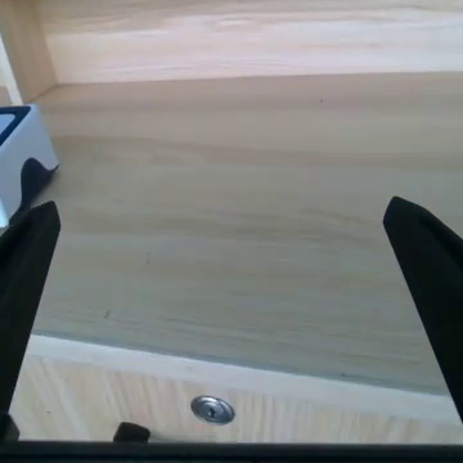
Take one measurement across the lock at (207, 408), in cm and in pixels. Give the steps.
True span ≈ 2.4 cm
Endpoints: (191, 406), (234, 413)
Span in pixels = sqrt((234 - 191)^2 + (413 - 406)^2) = 44 px
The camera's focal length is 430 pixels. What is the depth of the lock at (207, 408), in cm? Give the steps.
Distance from the camera = focal length * true span / span in pixels = 430 * 2.4 / 44 = 23.5 cm
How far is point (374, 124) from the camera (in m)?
0.444
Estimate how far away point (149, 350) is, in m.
0.225
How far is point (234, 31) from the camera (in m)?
0.595
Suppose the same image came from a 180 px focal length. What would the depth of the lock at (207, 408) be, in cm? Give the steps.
Distance from the camera = focal length * true span / span in pixels = 180 * 2.4 / 44 = 9.8 cm
